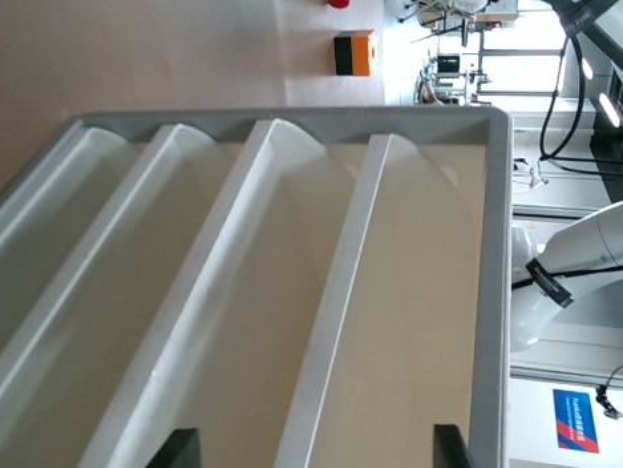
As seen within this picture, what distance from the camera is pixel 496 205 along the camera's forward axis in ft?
0.76

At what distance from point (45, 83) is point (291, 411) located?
0.907ft

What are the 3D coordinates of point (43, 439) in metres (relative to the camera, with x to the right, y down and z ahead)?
(-0.117, 0.090, 0.231)

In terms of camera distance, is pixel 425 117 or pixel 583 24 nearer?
pixel 425 117

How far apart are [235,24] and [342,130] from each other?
1.136 feet

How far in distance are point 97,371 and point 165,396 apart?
0.07m

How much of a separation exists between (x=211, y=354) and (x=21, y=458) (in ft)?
0.29

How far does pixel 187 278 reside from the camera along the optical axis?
0.769 ft

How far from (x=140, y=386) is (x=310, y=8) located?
749 mm

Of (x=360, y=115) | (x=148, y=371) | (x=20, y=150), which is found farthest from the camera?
(x=20, y=150)

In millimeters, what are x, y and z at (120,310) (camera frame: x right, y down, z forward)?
(-100, 40, 276)

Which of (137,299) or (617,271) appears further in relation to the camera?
(617,271)

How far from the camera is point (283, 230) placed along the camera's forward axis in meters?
0.30

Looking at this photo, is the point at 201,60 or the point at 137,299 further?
the point at 201,60

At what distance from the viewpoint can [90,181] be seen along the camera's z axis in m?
0.35

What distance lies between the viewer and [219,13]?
552mm

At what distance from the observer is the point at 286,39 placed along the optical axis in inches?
29.05

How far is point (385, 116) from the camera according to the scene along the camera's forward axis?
294 mm

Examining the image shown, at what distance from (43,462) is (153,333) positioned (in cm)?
7.5

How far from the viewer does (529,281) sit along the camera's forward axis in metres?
0.73

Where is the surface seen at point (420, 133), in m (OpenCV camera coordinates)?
(0.063, -0.058, 0.294)

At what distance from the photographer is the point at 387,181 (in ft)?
0.94

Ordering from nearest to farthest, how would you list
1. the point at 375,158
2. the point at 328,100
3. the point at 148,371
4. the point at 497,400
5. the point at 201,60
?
the point at 497,400 < the point at 148,371 < the point at 375,158 < the point at 201,60 < the point at 328,100
